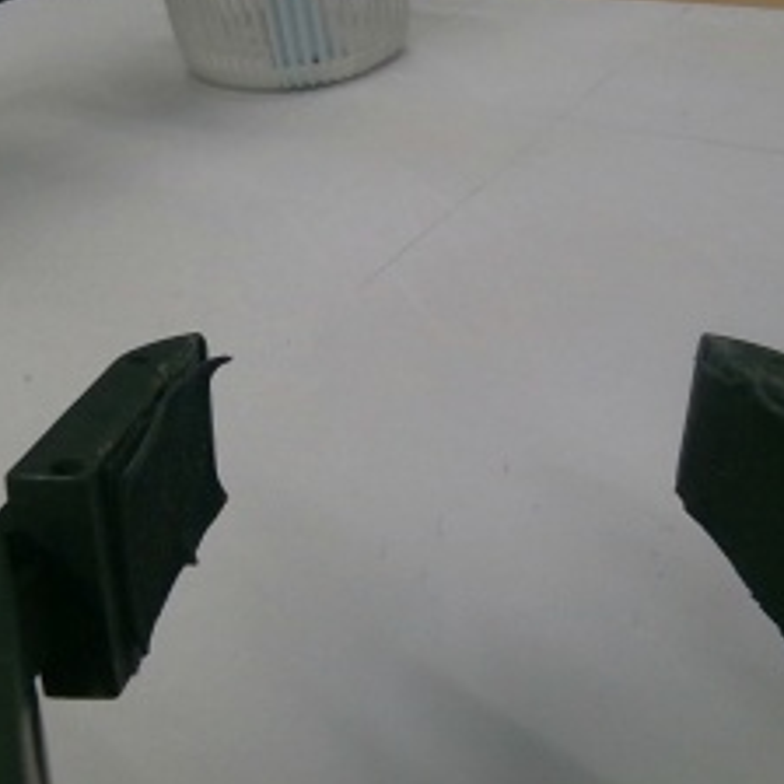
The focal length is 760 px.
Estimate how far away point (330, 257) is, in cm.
25.3
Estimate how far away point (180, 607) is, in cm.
15.9
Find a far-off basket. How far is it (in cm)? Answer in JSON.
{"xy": [281, 12], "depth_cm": 33.8}
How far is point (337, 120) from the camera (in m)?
0.335
